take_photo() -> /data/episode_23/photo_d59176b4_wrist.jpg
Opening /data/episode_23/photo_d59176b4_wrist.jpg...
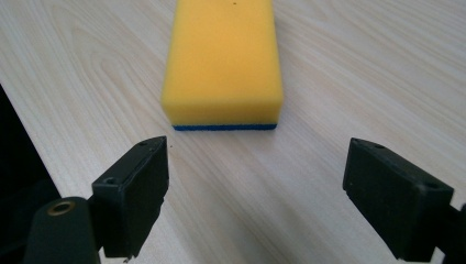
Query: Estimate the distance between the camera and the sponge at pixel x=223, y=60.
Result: ~14.5 cm
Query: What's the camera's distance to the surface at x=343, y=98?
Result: ~16.8 cm
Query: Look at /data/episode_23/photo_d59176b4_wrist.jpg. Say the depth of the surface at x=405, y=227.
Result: ~6.5 cm
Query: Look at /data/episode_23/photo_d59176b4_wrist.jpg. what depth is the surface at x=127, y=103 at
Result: ~17.3 cm
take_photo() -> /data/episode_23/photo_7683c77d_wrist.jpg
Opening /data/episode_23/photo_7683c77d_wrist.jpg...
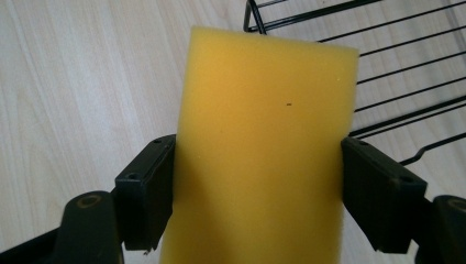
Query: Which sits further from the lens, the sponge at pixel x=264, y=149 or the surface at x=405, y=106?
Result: the surface at x=405, y=106
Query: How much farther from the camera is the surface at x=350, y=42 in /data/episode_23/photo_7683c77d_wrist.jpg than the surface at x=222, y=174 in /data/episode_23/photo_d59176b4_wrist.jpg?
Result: 5.2 cm
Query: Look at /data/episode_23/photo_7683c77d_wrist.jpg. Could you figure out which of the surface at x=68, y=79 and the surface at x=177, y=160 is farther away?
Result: the surface at x=68, y=79
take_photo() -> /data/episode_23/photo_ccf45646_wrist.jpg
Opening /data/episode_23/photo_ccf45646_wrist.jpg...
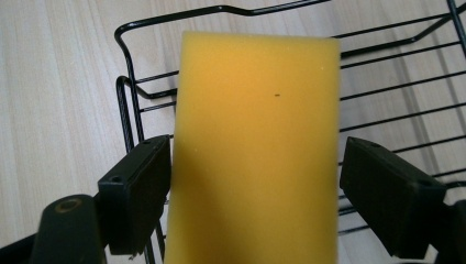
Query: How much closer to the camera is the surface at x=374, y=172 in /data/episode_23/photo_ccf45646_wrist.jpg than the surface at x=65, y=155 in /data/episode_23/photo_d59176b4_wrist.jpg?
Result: 8.1 cm
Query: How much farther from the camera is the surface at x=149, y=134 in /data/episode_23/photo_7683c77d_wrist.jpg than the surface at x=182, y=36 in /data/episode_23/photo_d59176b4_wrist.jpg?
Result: 2.9 cm
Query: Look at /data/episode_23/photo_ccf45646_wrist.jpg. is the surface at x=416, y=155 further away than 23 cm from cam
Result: no
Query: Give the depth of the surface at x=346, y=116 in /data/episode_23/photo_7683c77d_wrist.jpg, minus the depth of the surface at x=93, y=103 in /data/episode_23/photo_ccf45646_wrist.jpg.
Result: -8.8 cm
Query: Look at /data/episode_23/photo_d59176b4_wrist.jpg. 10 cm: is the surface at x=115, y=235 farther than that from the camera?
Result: no
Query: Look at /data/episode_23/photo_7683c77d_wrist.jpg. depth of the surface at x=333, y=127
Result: ~8.1 cm
